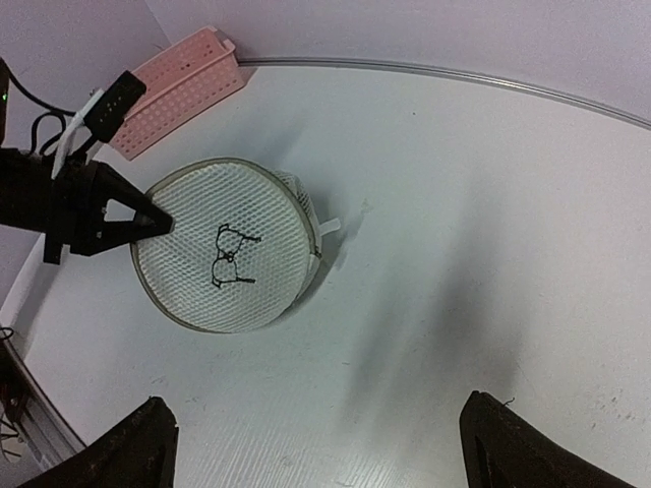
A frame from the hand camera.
Operator: Estimate the camera's range to the laundry bag at pixel x=188, y=290.
Robot: 11.5 inches
Operator: How big is the gap between the gripper tips and the small black logo at pixel x=229, y=256?
Robot: 8.7 inches
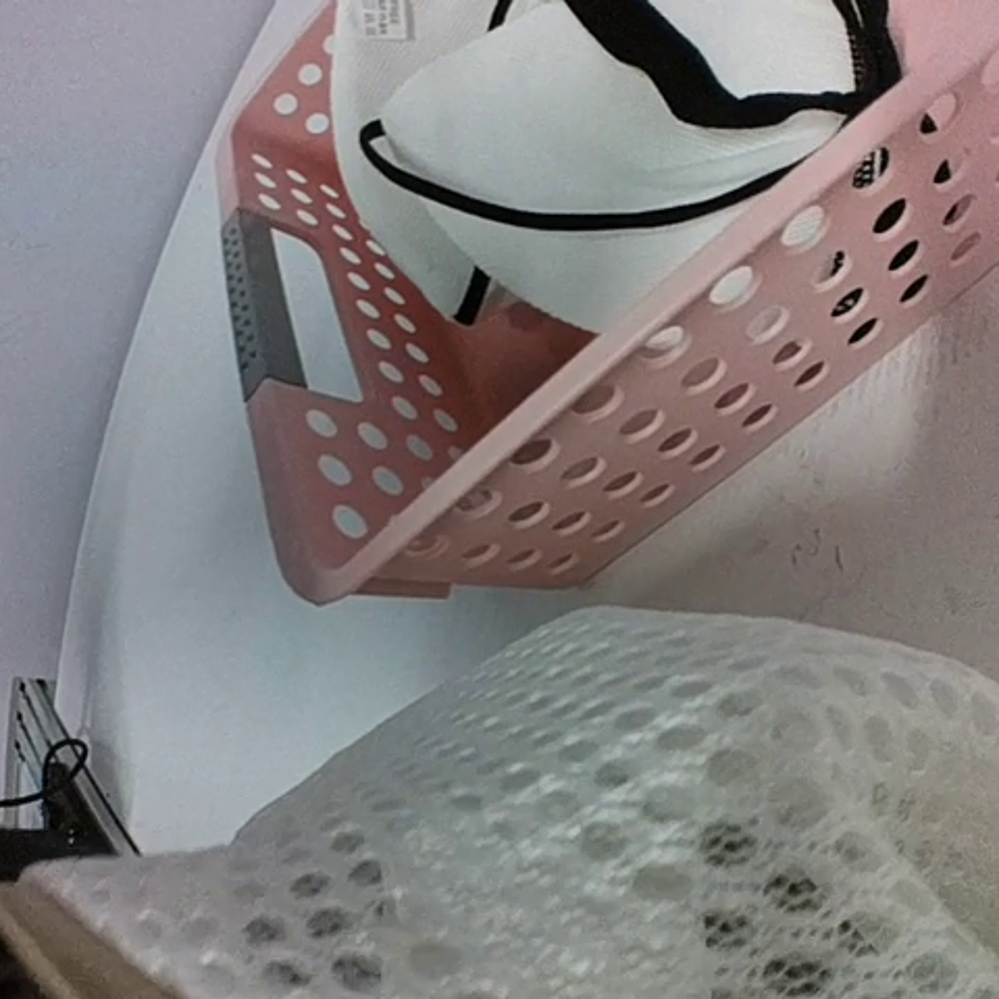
Operator: Estimate the camera's range to the pink basket at pixel x=577, y=458.
Robot: 5.2 inches
Operator: How big is the gap between the gripper tips and the white bra at pixel x=598, y=125?
Robot: 6.8 inches
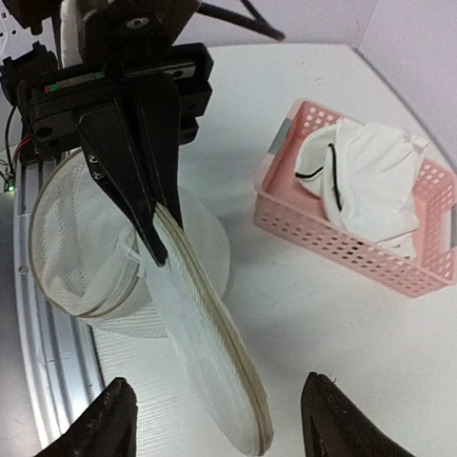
Operator: Estimate the camera's range to the pink basket at pixel x=340, y=251.
Robot: 15.6 inches
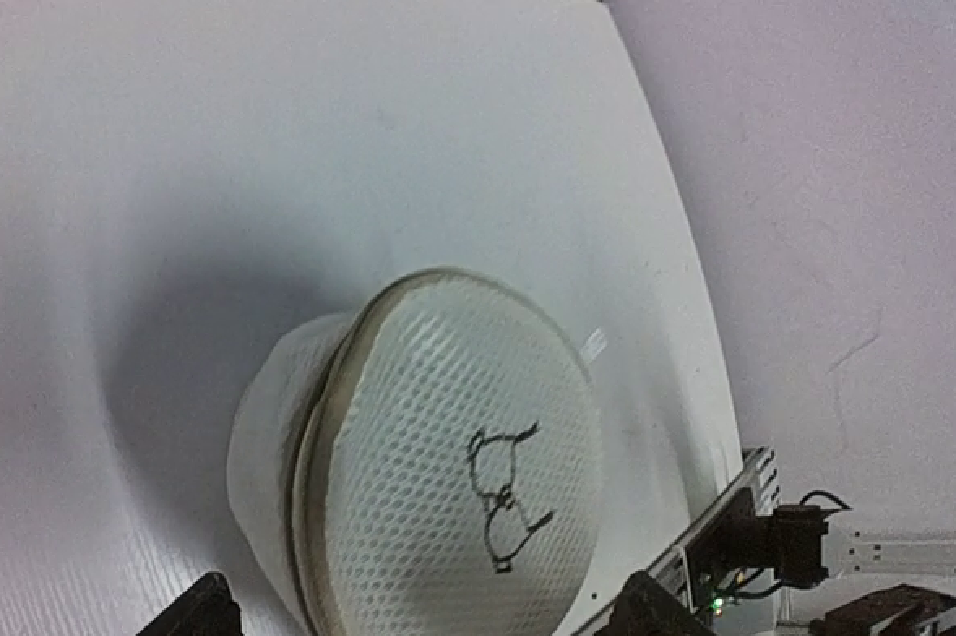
Operator: Estimate the camera's range to the laundry bag at pixel x=414, y=479.
Robot: 6.5 inches
